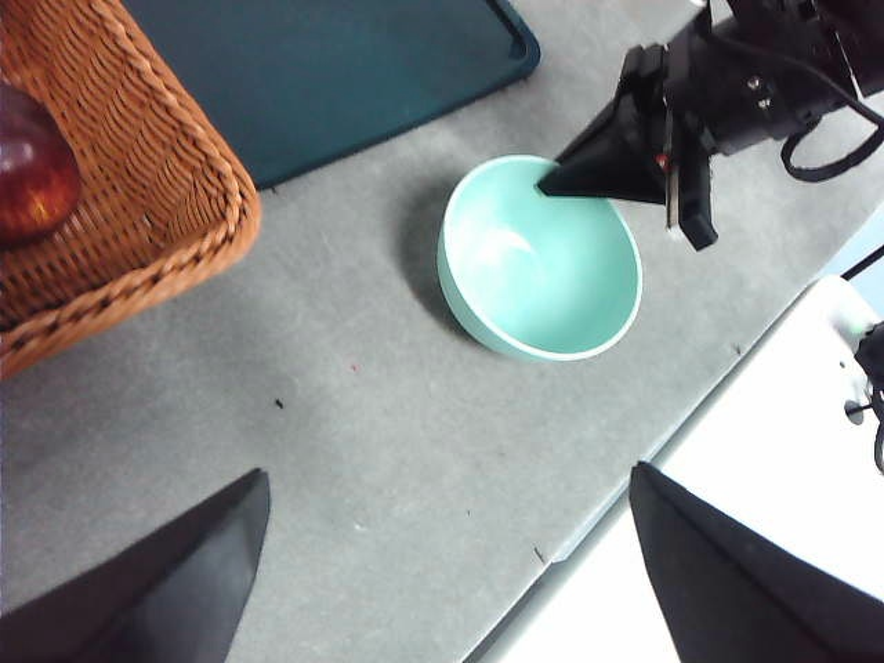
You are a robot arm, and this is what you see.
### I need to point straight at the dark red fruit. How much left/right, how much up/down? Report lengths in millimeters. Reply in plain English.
Roughly 165 millimeters left and 44 millimeters up.

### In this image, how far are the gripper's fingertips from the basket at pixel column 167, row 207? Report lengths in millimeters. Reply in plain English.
239 millimeters from the fingertips.

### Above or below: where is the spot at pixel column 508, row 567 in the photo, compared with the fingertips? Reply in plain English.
In the photo, the spot at pixel column 508, row 567 is below the fingertips.

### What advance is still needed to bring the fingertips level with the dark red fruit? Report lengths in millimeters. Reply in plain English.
Approximately 145 millimeters.

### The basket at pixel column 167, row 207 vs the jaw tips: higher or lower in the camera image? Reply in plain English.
In the camera image, the basket at pixel column 167, row 207 appears higher than the jaw tips.

